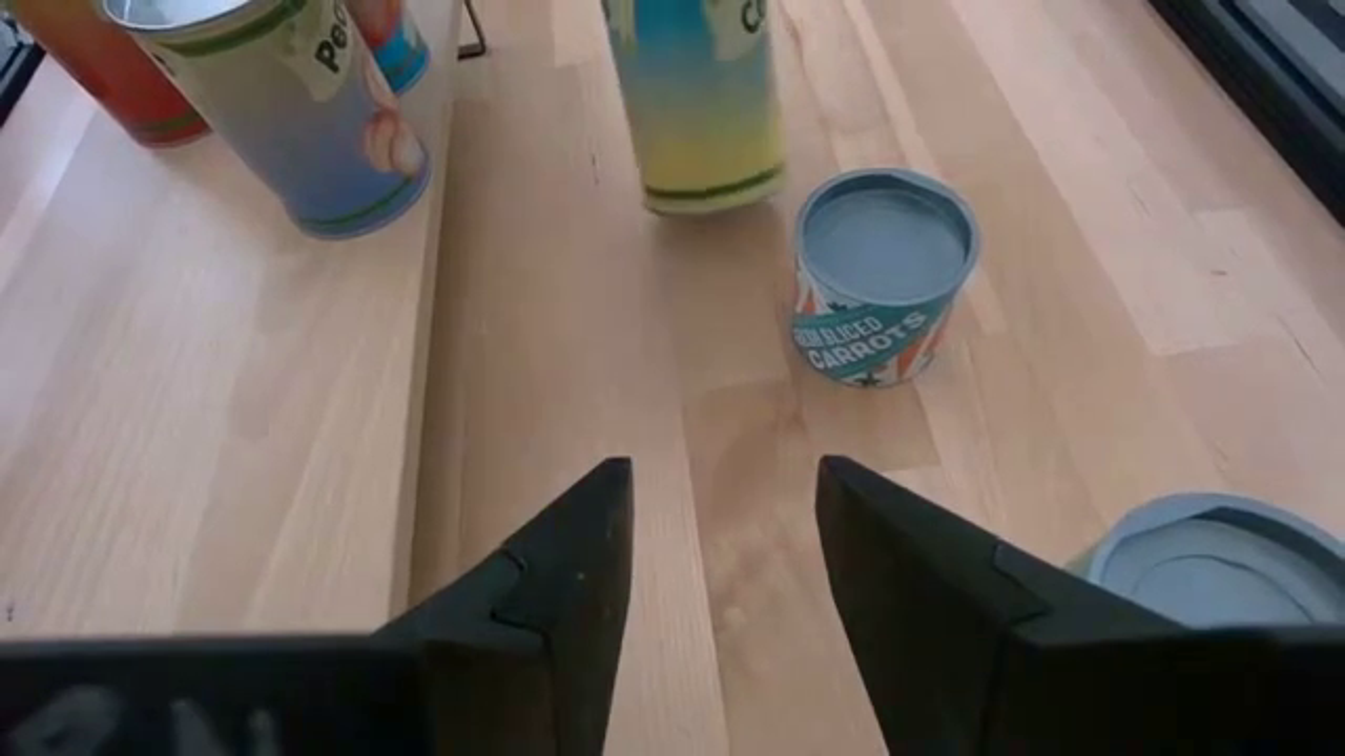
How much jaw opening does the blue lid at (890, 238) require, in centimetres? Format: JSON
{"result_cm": 6.4}

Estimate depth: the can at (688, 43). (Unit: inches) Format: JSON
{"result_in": 10.0}

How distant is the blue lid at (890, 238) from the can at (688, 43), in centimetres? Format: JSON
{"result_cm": 10.6}

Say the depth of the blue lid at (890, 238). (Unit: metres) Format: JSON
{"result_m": 0.254}

